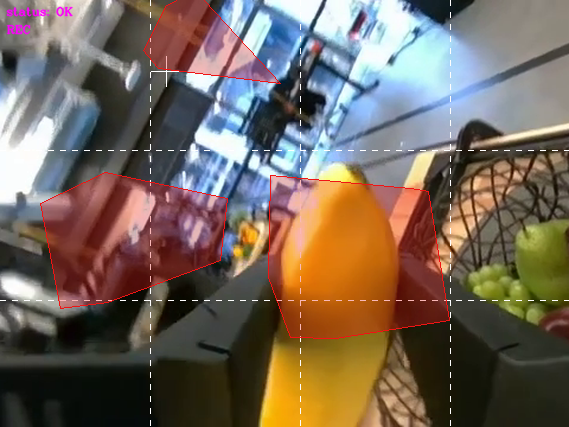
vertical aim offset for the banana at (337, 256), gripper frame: 1.5 cm up.
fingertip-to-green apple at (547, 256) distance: 29.3 cm.
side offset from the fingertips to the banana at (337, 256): 0.4 cm to the left.
